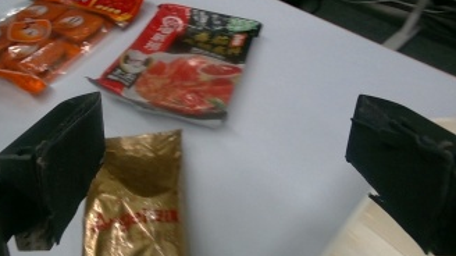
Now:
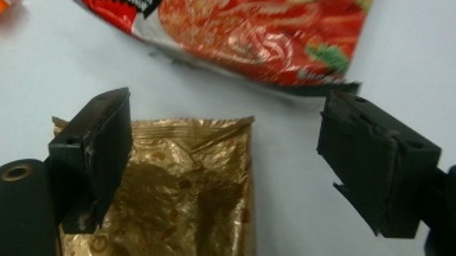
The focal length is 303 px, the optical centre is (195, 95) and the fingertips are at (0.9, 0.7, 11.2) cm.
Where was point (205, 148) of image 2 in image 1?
[158, 145]
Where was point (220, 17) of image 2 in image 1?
[165, 88]
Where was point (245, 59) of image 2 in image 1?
[177, 105]
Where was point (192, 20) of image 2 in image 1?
[152, 89]
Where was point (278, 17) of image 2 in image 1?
[192, 86]
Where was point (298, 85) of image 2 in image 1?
[201, 114]
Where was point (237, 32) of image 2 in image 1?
[173, 94]
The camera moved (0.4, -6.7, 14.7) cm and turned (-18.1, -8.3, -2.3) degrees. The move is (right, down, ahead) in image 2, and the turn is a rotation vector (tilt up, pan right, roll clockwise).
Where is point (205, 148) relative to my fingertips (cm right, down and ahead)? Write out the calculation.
In image 1: (158, 145)
Lens distortion: small
With the camera's turn undone = (158, 145) rotated by (18.1, 8.3, 2.3) degrees = (202, 48)
Parallax in y = 48 − 148 = -100 px
Pixels from centre = 48 − 95 = -47 px
Depth = (focal length × move down − pixels from centre × move ahead) ÷ parallax = (303 × (-6.7) − (-47) × 14.7) ÷ (-100) = (-2030.1 − (-690.9)) ÷ (-100) = -1339.2 ÷ (-100) = 13.4 cm
Right of the camera = (x − centre x) × depth ÷ focal length = (205 − 195) × 13.4 ÷ 303 = 0.4 cm
Down from the camera = (y − centre y) × depth ÷ focal length = (148 − 95) × 13.4 ÷ 303 = 2.3 cm
From the fingertips = (right, down, depth) − fingertips = (0.4, 2.3, 13.4) − (0.9, 0.7, 11.2) = (-0.5, 1.6, 2.2) cm
Would the fingertips close on that exact spot? no
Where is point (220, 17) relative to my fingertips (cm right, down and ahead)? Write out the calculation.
In image 1: (165, 88)
Lens distortion: small
With the camera's turn undone = (165, 88) rotated by (18.1, 8.3, 2.3) degrees = (211, -12)
Parallax in y = -12 − 17 = -29 px
Pixels from centre = -12 − 95 = -107 px
Depth = (focal length × move down − pixels from centre × move ahead) ÷ parallax = (303 × (-6.7) − (-107) × 14.7) ÷ (-29) = (-2030.1 − (-1572.9)) ÷ (-29) = -457.2 ÷ (-29) = 15.8 cm
Right of the camera = (x − centre x) × depth ÷ focal length = (220 − 195) × 15.8 ÷ 303 = 1.3 cm
Down from the camera = (y − centre y) × depth ÷ focal length = (17 − 95) × 15.8 ÷ 303 = -4.1 cm
From the fingertips = (right, down, depth) − fingertips = (1.3, -4.1, 15.8) − (0.9, 0.7, 11.2) = (0.4, -4.8, 4.6) cm
Would the fingertips close on that exact spot? no
